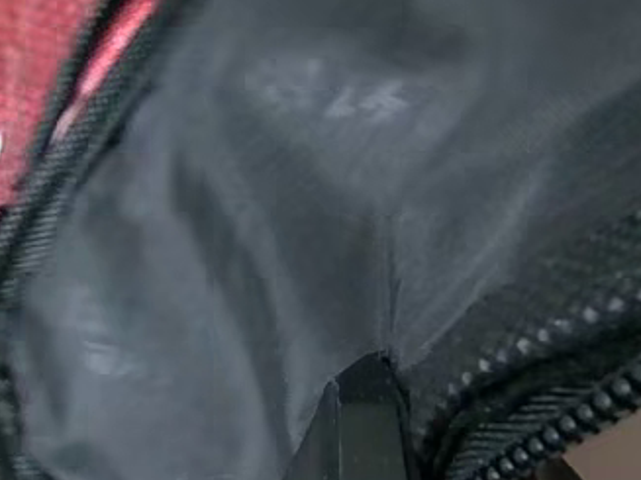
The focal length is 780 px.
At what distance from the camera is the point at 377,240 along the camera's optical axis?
0.370 ft

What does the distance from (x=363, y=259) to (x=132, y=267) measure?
1.89 inches

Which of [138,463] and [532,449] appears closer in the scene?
[532,449]

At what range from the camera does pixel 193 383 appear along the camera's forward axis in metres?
0.128

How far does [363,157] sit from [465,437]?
5.9 centimetres

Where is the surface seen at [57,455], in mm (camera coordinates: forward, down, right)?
(140, 40, -48)

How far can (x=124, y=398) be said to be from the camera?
135 mm

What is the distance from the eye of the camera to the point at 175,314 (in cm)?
13.3

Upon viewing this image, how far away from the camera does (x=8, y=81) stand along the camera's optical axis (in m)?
0.171

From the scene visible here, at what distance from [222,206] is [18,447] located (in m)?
0.062

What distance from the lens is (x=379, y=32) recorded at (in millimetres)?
122

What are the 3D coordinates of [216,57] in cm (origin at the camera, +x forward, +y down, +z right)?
(13.9, -3.2, -1.8)

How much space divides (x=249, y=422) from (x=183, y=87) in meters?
0.061

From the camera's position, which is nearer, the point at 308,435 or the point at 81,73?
the point at 308,435

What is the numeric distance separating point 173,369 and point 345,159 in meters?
0.046

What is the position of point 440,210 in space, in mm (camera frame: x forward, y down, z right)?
(107, -4, 16)

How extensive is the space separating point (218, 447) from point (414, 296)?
0.142ft

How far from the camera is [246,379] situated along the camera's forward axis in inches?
4.74

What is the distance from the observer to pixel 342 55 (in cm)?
12.5

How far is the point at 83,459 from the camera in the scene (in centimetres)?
13.7
